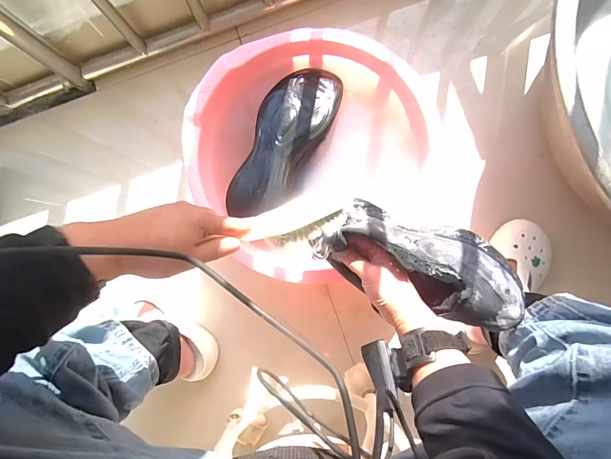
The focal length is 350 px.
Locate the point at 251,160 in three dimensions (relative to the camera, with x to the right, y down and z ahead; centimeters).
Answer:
(-8.1, -10.3, 52.2)

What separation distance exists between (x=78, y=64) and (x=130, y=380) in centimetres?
57.1

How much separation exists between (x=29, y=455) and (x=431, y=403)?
318 millimetres

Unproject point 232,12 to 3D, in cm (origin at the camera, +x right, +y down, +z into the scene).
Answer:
(-13.5, -40.2, 64.8)

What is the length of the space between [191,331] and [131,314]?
0.100 meters

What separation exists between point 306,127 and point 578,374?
1.360 feet

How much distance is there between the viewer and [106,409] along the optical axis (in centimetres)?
36.6

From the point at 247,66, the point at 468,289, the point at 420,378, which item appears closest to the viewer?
the point at 420,378

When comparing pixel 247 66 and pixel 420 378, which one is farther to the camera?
pixel 247 66

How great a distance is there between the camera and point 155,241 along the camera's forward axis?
273 mm

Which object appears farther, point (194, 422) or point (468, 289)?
point (194, 422)

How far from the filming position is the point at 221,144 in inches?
21.03

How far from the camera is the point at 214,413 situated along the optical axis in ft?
2.071

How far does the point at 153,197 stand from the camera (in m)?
0.652

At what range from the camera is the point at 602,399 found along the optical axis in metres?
0.276

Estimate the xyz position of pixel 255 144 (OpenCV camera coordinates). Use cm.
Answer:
(-7.5, -12.8, 52.8)

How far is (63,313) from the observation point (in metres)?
0.241

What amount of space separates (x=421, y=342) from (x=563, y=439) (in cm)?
12.4

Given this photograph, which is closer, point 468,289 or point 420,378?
point 420,378

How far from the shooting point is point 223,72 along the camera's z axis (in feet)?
1.674

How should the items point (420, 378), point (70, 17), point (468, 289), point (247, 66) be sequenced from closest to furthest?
point (420, 378) < point (468, 289) < point (247, 66) < point (70, 17)

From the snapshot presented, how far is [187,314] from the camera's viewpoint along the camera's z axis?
0.614m

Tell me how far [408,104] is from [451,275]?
0.259 metres
